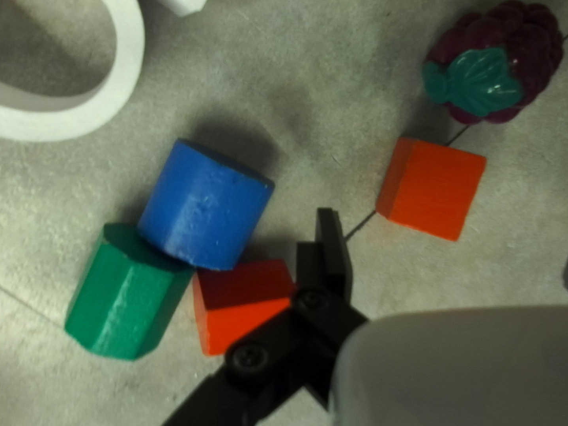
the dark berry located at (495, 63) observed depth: 16 centimetres
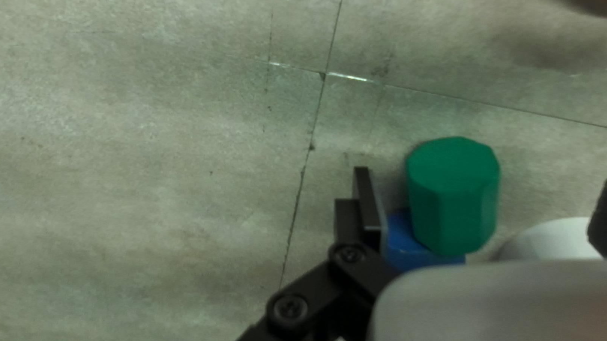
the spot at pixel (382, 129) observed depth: 19 centimetres
